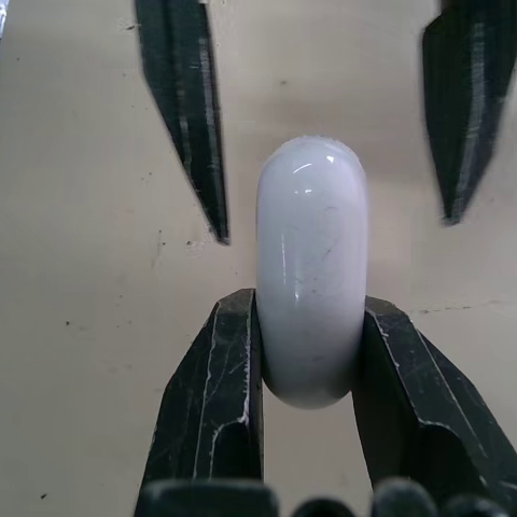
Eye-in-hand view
Input: Whats the length of the white case located at (309, 247)
A rough figure will do.
Output: Probably 5 cm.
Input: Looking at the picture, what's the actual width of the white case located at (309, 247)? A rough figure will do.
Output: Something like 2 cm.
